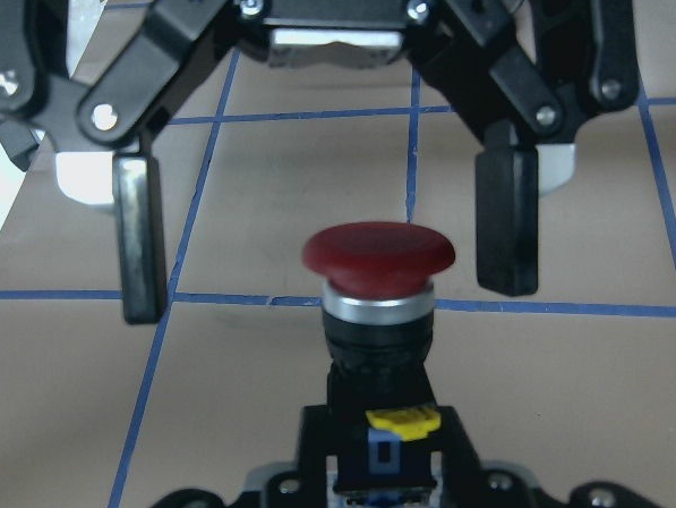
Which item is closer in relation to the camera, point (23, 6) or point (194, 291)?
point (23, 6)

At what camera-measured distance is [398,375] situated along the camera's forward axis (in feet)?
0.411

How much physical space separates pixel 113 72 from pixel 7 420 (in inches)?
20.27

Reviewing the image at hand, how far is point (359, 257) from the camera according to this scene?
12.0cm

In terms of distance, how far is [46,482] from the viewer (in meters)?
0.468

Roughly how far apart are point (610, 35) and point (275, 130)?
52.2 cm

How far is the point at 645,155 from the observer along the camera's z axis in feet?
1.723

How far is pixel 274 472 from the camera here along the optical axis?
120mm

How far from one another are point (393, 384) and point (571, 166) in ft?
0.234

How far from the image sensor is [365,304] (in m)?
0.119

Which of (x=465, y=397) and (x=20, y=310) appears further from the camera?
(x=20, y=310)

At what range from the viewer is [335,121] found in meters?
0.613

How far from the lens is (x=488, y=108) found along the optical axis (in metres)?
0.134

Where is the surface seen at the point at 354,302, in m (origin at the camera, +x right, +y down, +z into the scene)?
(0.004, 0.011, 0.120)

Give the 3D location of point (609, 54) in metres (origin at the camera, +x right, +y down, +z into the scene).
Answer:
(0.067, -0.049, 0.127)

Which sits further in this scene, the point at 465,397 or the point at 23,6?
the point at 465,397

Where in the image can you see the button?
(378, 254)

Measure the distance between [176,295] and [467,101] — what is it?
0.454 m
